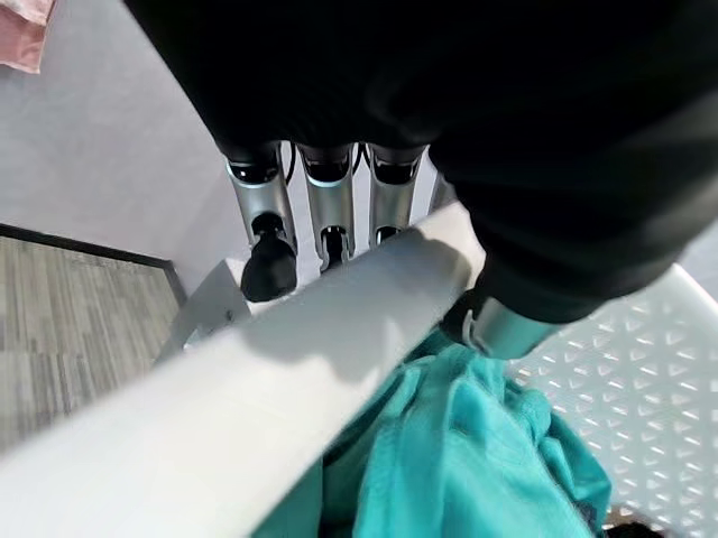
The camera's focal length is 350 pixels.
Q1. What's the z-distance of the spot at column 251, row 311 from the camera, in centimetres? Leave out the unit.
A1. 15.6

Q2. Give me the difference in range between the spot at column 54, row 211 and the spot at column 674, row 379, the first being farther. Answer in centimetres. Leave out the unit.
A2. 96.2

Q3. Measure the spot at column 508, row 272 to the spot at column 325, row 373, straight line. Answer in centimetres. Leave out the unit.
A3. 4.2

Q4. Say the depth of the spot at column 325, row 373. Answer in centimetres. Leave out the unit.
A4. 6.5

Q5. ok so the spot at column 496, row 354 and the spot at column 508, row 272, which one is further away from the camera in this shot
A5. spot at column 496, row 354

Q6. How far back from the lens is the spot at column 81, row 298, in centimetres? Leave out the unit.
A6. 107.4

